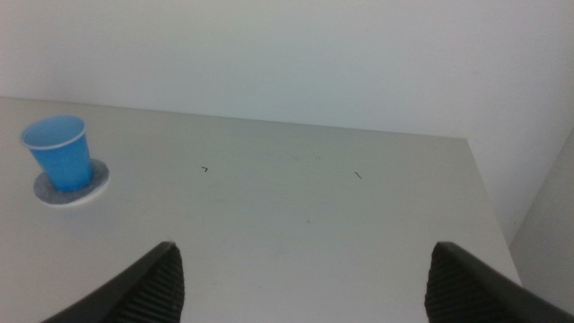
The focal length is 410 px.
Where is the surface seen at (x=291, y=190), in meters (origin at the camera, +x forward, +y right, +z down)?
(0.524, 0.005, 0.039)

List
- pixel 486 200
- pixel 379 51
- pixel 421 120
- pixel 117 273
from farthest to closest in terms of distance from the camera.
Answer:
1. pixel 421 120
2. pixel 379 51
3. pixel 486 200
4. pixel 117 273

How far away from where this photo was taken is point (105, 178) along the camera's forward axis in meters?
0.522

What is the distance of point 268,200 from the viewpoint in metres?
0.508

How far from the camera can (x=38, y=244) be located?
43.3 centimetres

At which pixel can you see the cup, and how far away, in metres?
[62, 152], 0.462 metres

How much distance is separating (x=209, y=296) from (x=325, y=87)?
0.347m

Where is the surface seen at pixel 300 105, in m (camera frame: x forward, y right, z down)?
(0.631, 0.021, -0.086)

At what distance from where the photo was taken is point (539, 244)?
675mm

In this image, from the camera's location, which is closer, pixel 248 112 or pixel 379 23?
pixel 379 23

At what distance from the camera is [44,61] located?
639 millimetres

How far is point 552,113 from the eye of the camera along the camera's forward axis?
0.593 m

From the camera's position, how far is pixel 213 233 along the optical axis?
46.2 centimetres

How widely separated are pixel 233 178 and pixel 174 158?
0.096 meters

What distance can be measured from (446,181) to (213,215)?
12.27 inches

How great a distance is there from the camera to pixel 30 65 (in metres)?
0.646

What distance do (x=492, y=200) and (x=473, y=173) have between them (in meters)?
0.182

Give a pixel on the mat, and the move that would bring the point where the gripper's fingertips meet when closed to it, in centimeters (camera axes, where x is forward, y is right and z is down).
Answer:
(65, 196), offset (37.5, -27.4, 1.1)

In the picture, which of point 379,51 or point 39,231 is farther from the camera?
point 379,51
